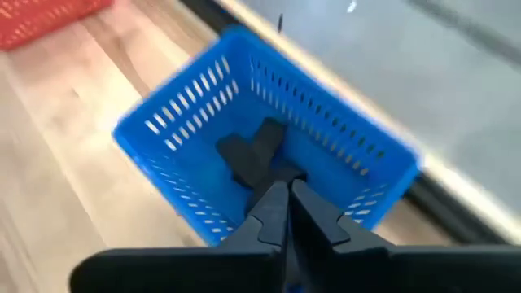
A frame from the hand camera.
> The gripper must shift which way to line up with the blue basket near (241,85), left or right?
Left
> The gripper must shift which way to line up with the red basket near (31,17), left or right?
Left
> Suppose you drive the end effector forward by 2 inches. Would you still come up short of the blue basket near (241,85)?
Yes
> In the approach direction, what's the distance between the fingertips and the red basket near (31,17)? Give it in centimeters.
19 centimeters
